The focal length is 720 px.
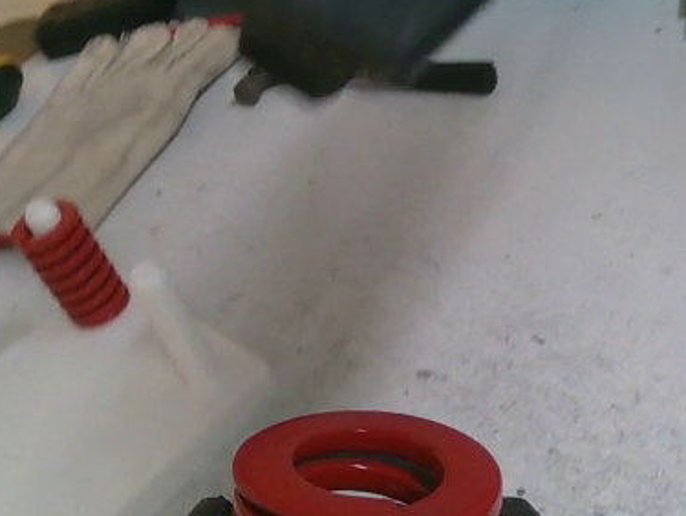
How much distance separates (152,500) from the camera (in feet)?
0.87

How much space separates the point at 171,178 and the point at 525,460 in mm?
285

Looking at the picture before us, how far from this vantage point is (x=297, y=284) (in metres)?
0.34

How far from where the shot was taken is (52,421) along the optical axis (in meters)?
0.29

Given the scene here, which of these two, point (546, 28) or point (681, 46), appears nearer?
point (681, 46)

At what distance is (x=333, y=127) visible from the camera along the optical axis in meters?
0.43

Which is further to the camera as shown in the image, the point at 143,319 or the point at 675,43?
the point at 675,43

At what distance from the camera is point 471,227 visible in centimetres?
33.2

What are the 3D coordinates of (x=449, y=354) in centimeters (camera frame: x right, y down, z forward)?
(4.2, 3.8, 28.0)

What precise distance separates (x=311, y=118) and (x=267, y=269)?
0.13m

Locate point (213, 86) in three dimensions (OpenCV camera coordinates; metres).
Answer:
(-0.091, -0.120, 0.512)

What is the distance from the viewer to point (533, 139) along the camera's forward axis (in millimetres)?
370

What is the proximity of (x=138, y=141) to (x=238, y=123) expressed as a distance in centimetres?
6.5

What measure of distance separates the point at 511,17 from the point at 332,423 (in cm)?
43.1

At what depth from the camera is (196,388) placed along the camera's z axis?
0.28 metres

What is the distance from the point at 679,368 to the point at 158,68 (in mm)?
388

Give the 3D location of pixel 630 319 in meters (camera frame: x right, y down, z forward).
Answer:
(0.110, 0.024, 0.269)

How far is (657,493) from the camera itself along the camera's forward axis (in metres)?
0.22

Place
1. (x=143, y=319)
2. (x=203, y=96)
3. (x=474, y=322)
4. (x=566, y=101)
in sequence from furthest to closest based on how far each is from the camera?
1. (x=203, y=96)
2. (x=566, y=101)
3. (x=143, y=319)
4. (x=474, y=322)

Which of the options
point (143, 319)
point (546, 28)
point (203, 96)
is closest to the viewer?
point (143, 319)

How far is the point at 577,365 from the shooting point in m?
0.26

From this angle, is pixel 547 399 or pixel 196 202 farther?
pixel 196 202

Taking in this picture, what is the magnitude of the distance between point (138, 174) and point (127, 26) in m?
0.22
